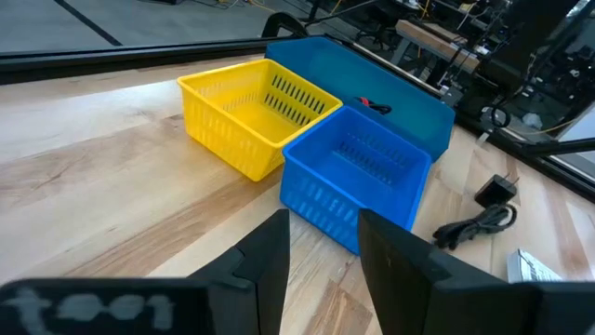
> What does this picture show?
It shows a wooden tabletop with a yellow basket, a blue basket and a larger teal bin on it, seen past the black fingers of your gripper.
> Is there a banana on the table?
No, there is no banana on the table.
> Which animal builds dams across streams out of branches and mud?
The beaver
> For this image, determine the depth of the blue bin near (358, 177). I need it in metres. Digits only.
0.346
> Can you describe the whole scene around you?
You are facing a light wooden table that holds some plastic containers, with a bundled black cable off to the right. Your black gripper fingers are at the bottom of the view. Beyond the table's dark edge there is a grey floor and a cluttered area with more equipment and cables.
